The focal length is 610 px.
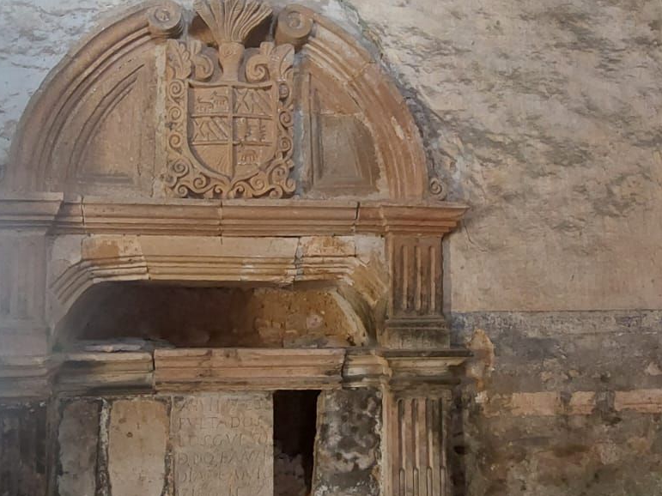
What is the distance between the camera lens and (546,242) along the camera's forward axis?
3603 millimetres

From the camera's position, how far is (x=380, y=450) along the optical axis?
332 cm

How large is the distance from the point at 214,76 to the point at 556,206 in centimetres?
206

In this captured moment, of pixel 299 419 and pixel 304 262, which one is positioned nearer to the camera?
pixel 304 262

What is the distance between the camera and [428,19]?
3598 millimetres

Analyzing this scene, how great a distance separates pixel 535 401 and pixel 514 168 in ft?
4.32

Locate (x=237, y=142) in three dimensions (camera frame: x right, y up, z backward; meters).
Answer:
(-0.50, 0.55, -3.21)

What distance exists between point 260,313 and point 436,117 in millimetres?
1616

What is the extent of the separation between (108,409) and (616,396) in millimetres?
2850

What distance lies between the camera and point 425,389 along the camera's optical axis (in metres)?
3.27

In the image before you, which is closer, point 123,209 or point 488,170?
point 123,209

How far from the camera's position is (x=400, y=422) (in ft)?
10.6

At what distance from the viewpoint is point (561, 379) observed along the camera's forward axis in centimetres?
357

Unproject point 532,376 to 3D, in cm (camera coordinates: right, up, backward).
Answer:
(112, -72, -352)

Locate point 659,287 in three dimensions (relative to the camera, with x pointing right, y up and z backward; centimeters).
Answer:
(194, -24, -382)

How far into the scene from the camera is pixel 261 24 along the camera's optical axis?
10.7 ft

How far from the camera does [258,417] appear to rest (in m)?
3.22

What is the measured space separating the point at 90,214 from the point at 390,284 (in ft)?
5.23

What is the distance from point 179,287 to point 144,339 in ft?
1.41

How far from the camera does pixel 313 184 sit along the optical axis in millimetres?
3344
